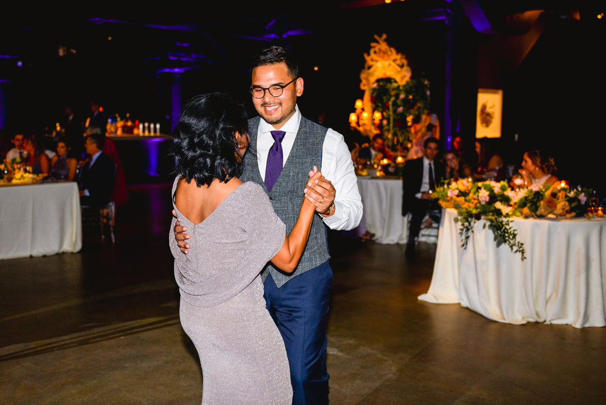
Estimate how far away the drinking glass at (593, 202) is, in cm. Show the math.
Opposite edges: (595, 190), (592, 213)
Physical size: about 17.1 cm
Size in pixels = sqrt((595 - 592)^2 + (213 - 190)^2) = 23 px
Focal length: about 530 px
Distance from the camera = focal length * physical size / size in pixels = 530 * 17.1 / 23 = 394.0 cm
